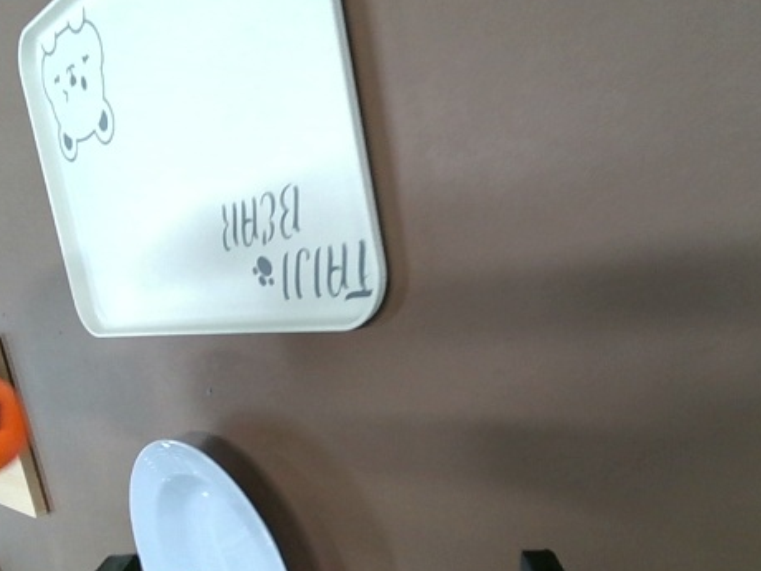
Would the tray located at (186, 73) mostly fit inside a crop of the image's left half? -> yes
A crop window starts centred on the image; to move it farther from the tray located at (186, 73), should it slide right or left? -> right
